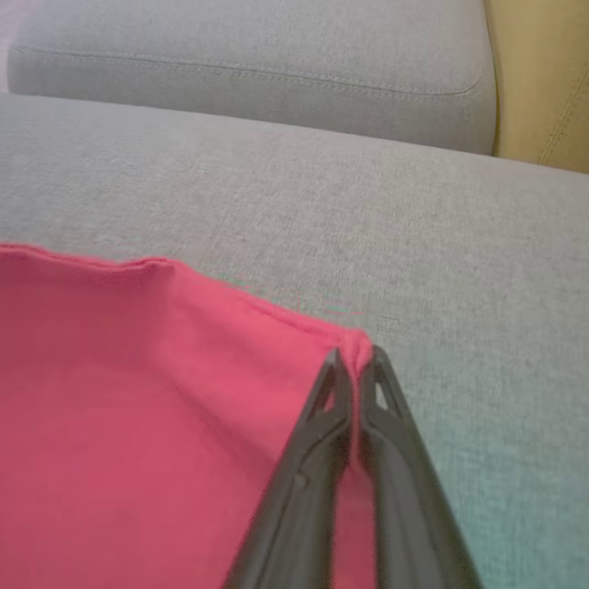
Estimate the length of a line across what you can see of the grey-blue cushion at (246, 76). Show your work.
True size ≈ 52.7 cm
Edge pixels: (9, 76), (493, 76)
Size in pixels = 493 - 9 = 484 px
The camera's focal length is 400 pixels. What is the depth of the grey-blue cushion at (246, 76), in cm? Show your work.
Distance = focal length · true size / size in pixels = 400 · 52.7 / 484 = 43.6 cm
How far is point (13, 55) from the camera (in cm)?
41.7
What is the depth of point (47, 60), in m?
0.406
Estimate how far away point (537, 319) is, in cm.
18.2
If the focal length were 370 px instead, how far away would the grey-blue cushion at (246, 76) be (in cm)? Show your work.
Distance = focal length · true size / size in pixels = 370 · 52.7 / 484 = 40.3 cm
